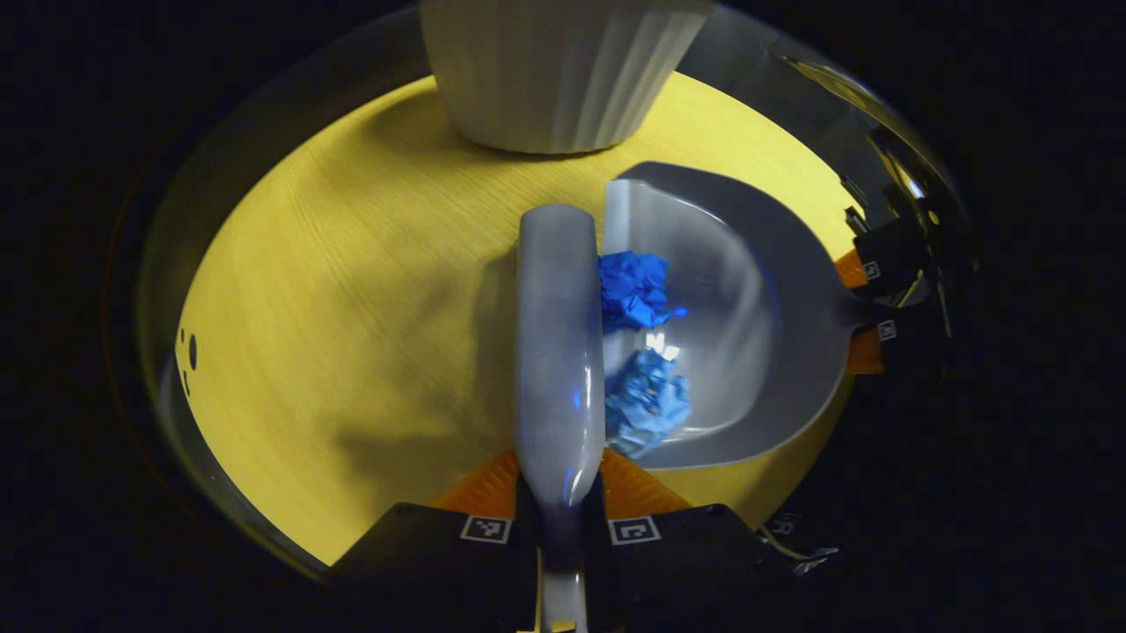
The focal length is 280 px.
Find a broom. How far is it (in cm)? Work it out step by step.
Position in the image: (560, 334)
Opposite edges: (516, 420), (602, 418)
Apparent size = √((602 - 516)² + (420 - 418)²) = 86 px
Actual size ≈ 3.3 cm
Depth = focal length × actual size / apparent size = 280 × 3.3 / 86 = 10.7 cm
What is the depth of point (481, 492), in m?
0.085
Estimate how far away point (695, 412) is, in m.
0.157
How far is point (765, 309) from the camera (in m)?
0.174
